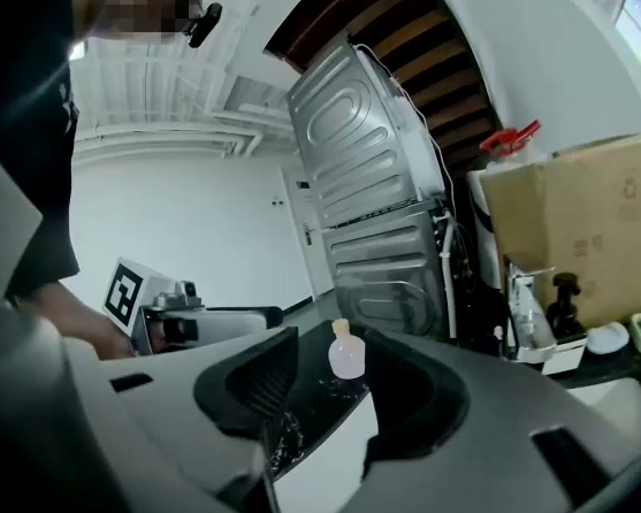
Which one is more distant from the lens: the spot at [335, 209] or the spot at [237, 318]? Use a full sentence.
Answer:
Comparing the spot at [335, 209] with the spot at [237, 318], the object at greater depth is the spot at [335, 209].
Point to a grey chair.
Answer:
I can't see the grey chair here.
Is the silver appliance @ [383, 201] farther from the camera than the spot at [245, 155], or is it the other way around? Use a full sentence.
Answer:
Between the silver appliance @ [383, 201] and the spot at [245, 155], the more distant from the lens is the spot at [245, 155].
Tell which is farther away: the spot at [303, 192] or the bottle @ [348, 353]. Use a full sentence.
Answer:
Checking the spot at [303, 192] against the bottle @ [348, 353], the farther from the camera turns out to be the spot at [303, 192].
